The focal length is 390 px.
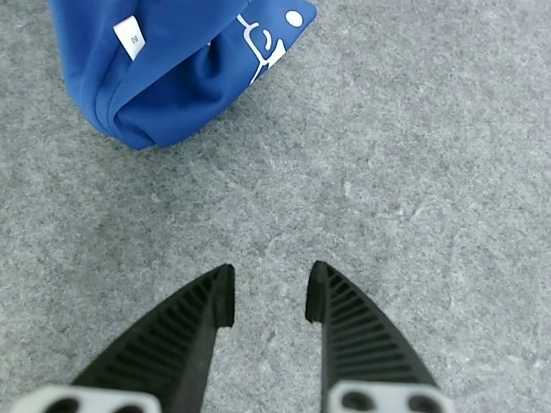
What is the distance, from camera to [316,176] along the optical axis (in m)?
0.25

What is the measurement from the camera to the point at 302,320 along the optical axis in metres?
0.23

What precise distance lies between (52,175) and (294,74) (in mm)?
160

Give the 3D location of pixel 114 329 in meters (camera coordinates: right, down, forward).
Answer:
(-0.093, 0.069, 0.219)

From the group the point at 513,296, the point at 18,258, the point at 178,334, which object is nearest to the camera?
the point at 178,334

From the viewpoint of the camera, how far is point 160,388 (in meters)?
0.08

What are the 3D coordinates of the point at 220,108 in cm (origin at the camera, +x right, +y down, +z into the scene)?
(-3.5, -5.6, 22.2)

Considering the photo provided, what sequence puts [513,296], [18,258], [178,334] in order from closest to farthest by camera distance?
[178,334], [18,258], [513,296]

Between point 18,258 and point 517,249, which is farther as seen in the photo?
point 517,249

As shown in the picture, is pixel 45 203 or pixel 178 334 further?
pixel 45 203

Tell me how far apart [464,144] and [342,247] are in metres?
0.11

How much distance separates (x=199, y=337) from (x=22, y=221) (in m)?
0.18

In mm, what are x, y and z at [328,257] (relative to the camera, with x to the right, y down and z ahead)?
(29, 32, 242)

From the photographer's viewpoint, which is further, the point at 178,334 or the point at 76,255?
the point at 76,255

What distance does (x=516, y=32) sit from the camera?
288 millimetres

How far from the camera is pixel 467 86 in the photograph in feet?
0.90

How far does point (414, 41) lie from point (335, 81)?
6.7 cm

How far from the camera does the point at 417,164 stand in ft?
0.85

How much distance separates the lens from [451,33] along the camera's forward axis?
0.918 feet

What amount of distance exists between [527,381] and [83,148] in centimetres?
31.1

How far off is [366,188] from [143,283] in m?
0.15

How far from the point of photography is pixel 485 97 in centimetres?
27.6

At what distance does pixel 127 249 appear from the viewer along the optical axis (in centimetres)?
22.6
